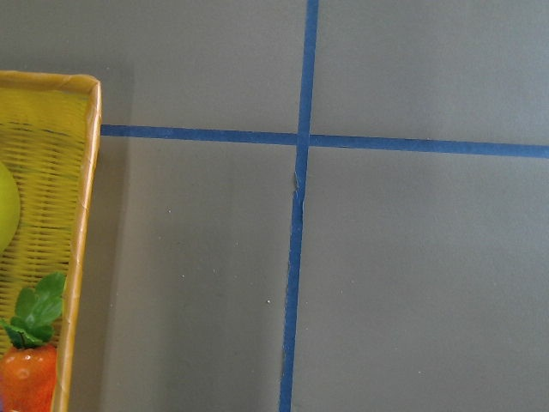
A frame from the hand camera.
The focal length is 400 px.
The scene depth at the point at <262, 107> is 0.350 m.
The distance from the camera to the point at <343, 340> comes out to 0.337 m.
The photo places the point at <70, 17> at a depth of 0.366 m.
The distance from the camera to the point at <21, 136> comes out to 0.354 m.
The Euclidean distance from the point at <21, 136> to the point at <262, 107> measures 0.216 m.
